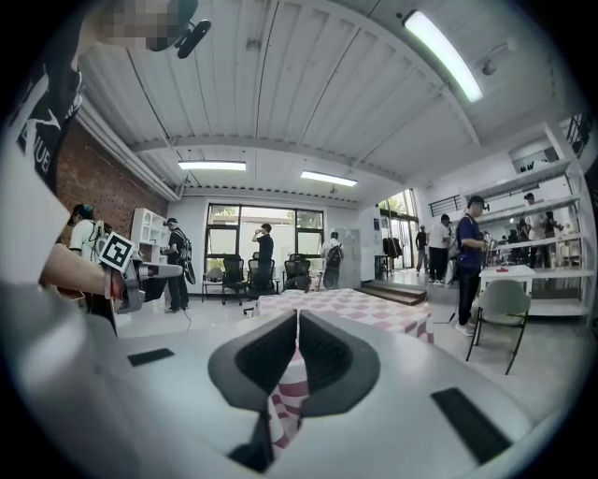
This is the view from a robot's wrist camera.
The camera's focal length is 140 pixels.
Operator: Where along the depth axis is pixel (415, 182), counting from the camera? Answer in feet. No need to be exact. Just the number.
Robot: 9
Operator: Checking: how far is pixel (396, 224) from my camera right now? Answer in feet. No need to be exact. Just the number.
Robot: 14
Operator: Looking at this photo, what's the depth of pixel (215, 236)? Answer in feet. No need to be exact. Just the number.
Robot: 12
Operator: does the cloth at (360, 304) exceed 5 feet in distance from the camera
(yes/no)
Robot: No.
